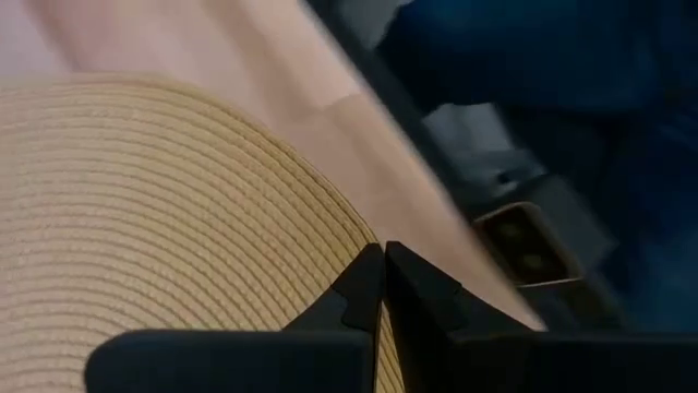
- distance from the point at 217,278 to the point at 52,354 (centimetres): 6.6
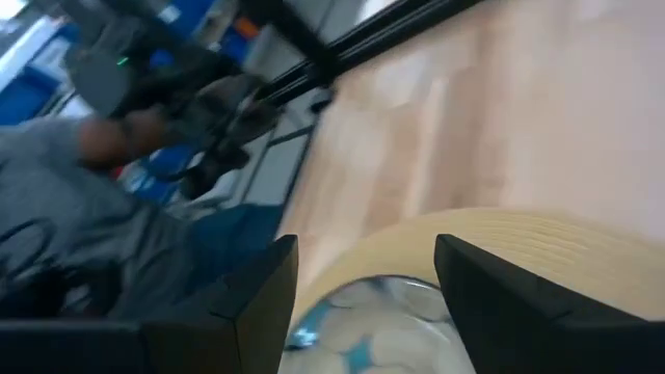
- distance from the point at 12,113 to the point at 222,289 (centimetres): 318.1
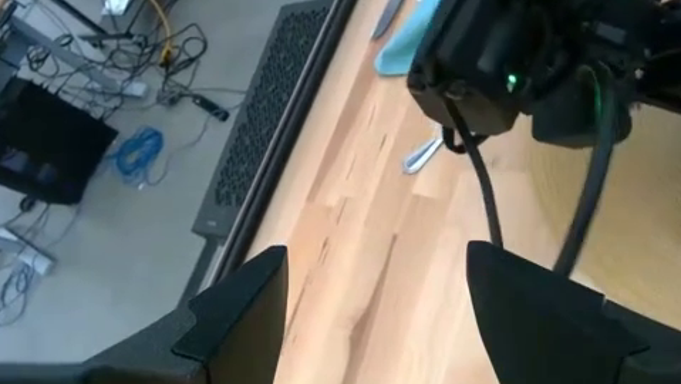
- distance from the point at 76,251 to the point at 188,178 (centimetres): 73.6
